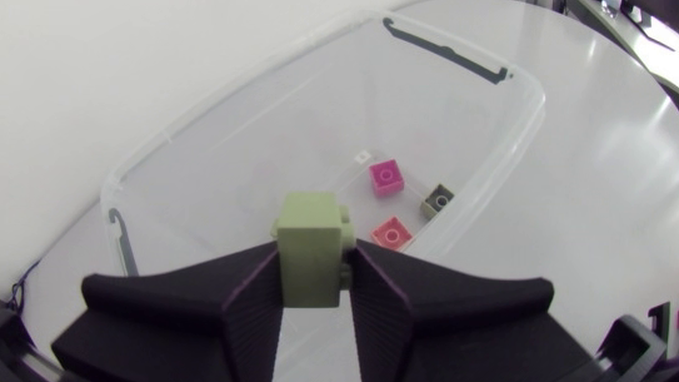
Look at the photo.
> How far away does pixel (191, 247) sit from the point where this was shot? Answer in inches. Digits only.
9.0
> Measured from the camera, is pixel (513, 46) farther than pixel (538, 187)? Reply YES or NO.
YES
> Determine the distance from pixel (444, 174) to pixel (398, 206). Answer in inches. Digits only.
2.8
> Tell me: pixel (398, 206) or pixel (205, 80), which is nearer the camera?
pixel (398, 206)
